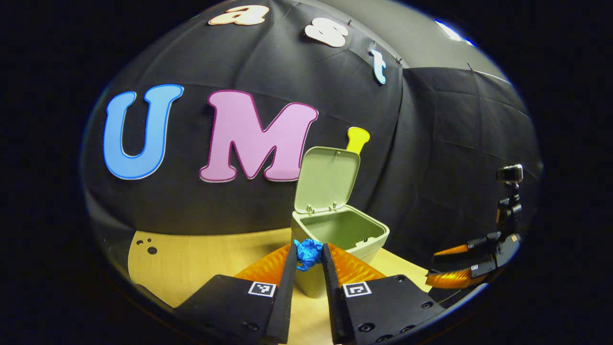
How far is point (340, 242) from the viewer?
1.482 feet

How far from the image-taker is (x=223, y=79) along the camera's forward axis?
28.8cm

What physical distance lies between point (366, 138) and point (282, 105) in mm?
417

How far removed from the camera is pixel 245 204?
487 millimetres

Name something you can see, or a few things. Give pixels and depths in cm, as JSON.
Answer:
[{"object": "crumpled paper", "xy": [308, 252], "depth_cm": 13.3}]

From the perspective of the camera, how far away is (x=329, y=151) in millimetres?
357

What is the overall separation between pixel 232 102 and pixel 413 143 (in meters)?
0.955

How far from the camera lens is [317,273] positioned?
26.8cm

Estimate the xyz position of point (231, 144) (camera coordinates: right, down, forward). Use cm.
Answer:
(-21.0, -9.8, 37.8)

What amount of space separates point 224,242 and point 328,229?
0.415 meters

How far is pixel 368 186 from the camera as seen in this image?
2.668 ft

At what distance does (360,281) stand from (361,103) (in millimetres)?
705

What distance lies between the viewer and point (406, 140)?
0.794 meters

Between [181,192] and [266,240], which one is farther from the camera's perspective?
[266,240]

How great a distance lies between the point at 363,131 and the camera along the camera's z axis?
62.1 centimetres

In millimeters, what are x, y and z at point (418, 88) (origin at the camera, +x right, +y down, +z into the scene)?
(790, -710, 700)

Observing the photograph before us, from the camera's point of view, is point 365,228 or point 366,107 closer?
point 365,228

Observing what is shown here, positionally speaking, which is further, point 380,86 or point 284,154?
point 380,86
